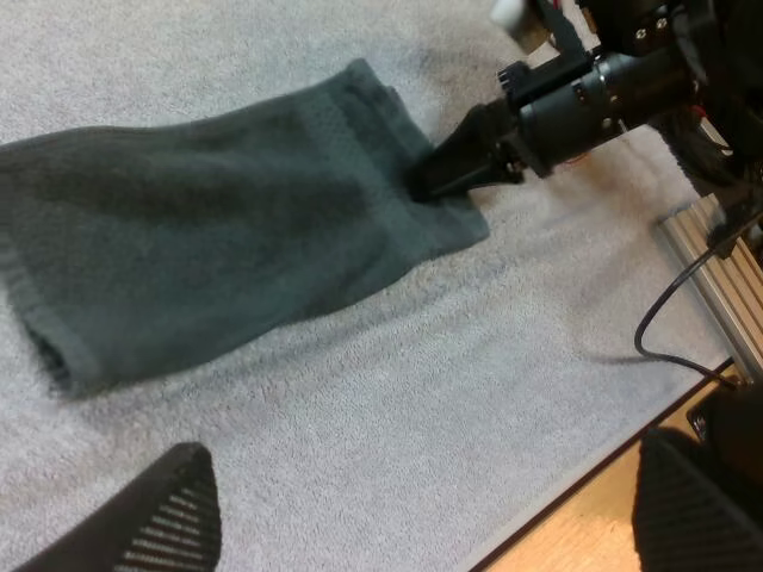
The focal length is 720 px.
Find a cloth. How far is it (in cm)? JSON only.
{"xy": [165, 244], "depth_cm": 40.0}
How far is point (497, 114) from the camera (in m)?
0.431
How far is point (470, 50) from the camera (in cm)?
58.7
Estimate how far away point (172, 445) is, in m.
0.366
